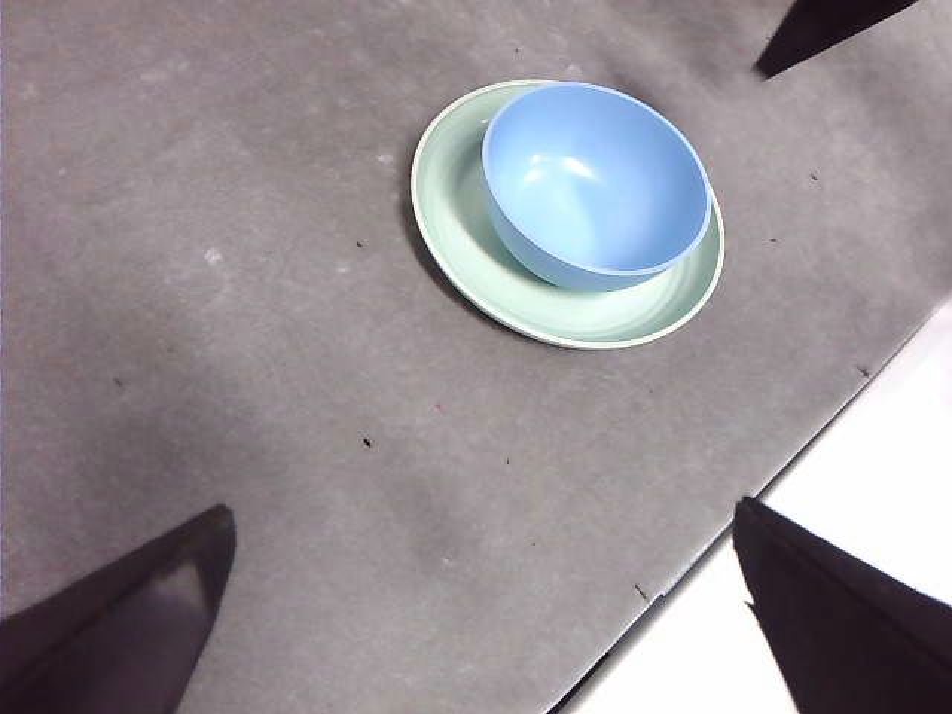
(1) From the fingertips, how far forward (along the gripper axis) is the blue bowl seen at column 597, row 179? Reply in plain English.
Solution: Measured along the approach axis, the fingertips are short of the blue bowl seen at column 597, row 179 by 350 mm.
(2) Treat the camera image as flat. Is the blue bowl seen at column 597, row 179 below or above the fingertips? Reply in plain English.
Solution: In the camera image, the blue bowl seen at column 597, row 179 is above the fingertips.
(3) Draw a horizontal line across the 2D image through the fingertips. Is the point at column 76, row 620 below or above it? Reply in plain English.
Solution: The point at column 76, row 620 appears below the fingertips in the 2D image.
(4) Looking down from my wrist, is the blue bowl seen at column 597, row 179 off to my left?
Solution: No
